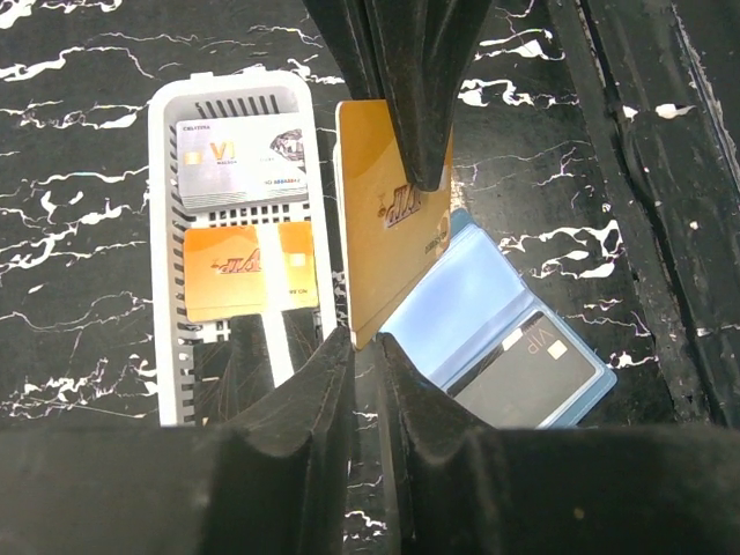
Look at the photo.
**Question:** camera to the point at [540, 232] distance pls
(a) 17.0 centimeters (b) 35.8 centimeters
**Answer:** b

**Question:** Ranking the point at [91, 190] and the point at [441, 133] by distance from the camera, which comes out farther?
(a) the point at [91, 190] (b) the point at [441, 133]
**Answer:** a

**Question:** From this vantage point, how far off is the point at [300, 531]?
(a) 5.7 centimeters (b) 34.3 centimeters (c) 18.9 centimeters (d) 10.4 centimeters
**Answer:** a

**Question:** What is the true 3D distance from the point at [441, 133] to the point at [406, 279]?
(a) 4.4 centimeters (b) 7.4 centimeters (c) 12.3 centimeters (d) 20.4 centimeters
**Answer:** a

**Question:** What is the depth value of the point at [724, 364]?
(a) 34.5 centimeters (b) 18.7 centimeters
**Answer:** a

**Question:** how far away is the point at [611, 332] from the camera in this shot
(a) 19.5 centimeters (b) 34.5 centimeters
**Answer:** b

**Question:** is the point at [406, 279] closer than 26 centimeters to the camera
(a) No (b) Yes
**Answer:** b

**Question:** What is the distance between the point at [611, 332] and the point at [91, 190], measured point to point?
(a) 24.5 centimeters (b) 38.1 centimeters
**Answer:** b

